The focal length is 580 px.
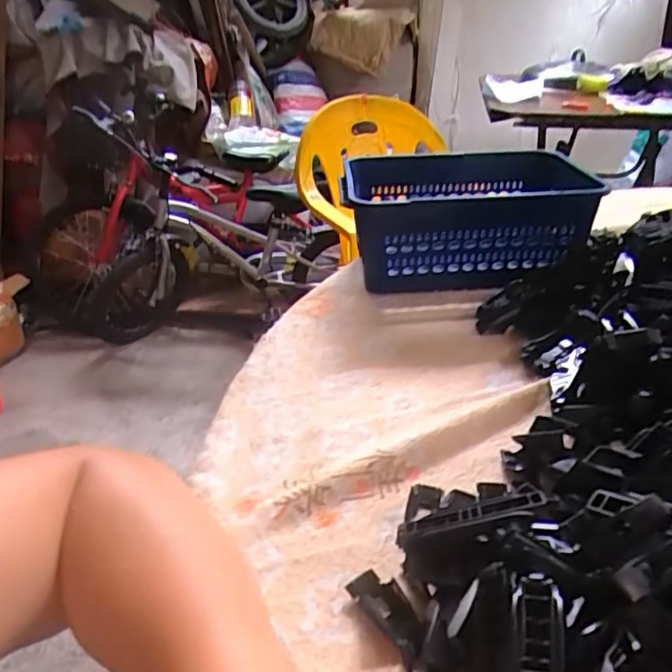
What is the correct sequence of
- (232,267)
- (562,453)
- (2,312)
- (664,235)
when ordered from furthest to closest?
(232,267) → (2,312) → (664,235) → (562,453)

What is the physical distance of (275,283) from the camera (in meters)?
2.025

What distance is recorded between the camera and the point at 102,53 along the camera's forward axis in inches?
55.10

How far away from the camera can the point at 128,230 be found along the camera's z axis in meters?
1.848

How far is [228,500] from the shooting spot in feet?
1.175

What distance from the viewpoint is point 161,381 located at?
1811 mm

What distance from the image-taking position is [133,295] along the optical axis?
1.864 m

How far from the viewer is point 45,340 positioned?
1.874 meters

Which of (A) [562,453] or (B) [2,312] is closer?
(A) [562,453]

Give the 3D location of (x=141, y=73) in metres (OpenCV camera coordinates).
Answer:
(-0.482, -0.651, 1.439)

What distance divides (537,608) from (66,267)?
6.276 feet

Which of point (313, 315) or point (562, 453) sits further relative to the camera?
point (313, 315)

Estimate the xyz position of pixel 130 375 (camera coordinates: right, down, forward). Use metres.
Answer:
(-0.641, 0.122, 1.814)

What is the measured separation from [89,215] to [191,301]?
0.443 meters

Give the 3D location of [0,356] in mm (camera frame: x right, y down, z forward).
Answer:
(-965, 60, 1670)

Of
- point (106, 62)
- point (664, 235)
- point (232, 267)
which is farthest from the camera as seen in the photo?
point (232, 267)

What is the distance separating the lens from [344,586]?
303 mm

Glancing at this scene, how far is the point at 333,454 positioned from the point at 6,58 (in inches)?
63.58

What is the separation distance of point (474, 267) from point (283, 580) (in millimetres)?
387

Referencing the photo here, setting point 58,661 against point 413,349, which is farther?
point 58,661

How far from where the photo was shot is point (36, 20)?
4.526ft

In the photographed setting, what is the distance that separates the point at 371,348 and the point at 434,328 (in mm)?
73

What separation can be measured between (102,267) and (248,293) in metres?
0.492
